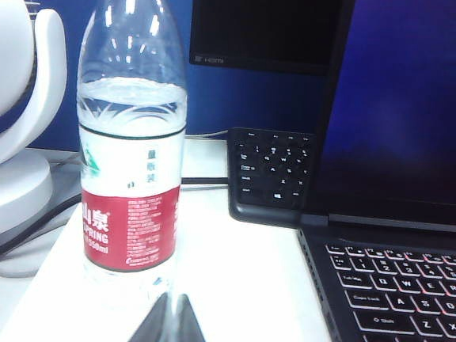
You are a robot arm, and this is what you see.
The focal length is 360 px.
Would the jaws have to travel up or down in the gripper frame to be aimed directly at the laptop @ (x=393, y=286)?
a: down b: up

a

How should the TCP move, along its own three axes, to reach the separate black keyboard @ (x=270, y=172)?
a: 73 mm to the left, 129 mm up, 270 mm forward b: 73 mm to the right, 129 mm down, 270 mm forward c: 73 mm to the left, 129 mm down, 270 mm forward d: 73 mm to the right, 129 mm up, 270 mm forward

b

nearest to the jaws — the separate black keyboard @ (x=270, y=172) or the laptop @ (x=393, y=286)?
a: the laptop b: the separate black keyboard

a

